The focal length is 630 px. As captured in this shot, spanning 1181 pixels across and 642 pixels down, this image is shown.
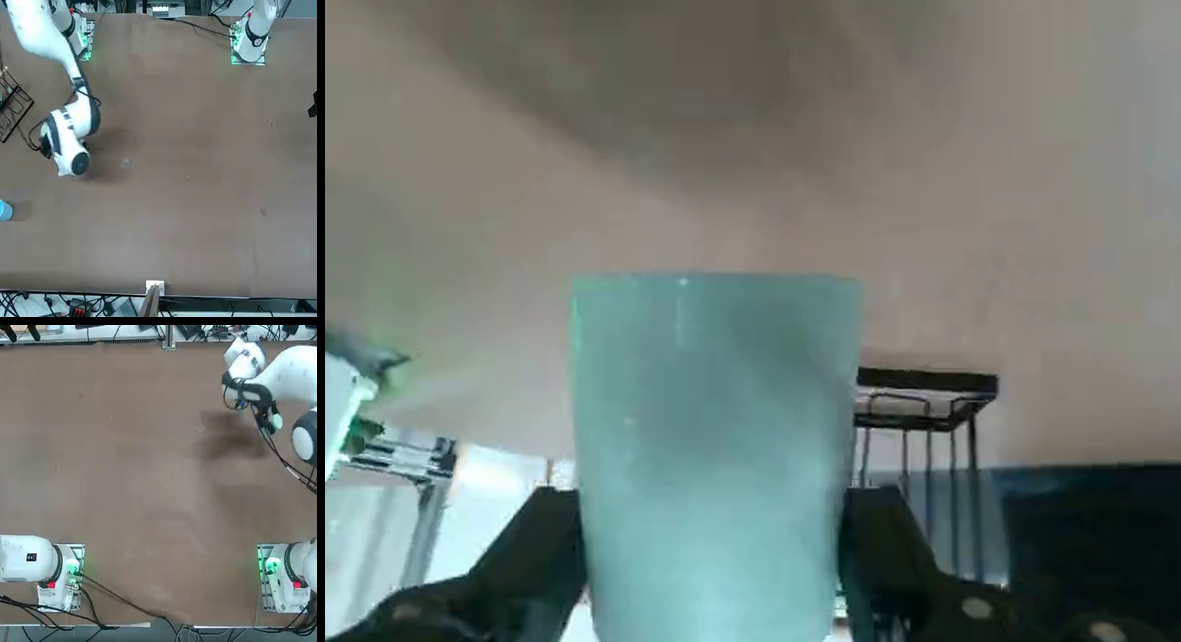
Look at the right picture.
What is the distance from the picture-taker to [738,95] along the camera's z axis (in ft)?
0.65

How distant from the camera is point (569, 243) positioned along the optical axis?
0.991 feet

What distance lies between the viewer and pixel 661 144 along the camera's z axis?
22.7cm

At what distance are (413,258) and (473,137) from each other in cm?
13.2

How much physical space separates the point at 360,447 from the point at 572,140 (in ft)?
1.57

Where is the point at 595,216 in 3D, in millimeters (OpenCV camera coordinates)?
(-70, -46, 276)

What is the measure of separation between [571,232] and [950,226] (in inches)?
6.72

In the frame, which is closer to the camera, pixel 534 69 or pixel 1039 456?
pixel 534 69

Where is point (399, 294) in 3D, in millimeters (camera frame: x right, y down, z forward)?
(-214, -16, 379)

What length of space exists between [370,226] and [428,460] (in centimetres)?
113.1

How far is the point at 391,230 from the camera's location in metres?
0.30

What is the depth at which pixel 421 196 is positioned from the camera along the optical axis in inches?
10.69

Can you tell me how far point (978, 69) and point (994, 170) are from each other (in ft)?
0.17

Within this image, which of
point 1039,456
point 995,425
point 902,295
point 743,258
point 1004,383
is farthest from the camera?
point 1039,456

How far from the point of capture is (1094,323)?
1.133 feet

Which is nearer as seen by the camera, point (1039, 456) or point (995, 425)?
point (995, 425)

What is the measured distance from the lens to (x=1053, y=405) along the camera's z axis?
1.643 feet

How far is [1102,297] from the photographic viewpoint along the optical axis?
31.5 cm

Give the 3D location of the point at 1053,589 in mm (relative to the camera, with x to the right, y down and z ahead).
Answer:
(376, 336, 784)

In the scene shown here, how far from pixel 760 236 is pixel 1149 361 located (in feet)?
0.93

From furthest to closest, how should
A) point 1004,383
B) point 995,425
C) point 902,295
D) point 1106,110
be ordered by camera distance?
point 995,425 → point 1004,383 → point 902,295 → point 1106,110

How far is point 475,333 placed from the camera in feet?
1.42

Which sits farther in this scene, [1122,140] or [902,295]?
[902,295]
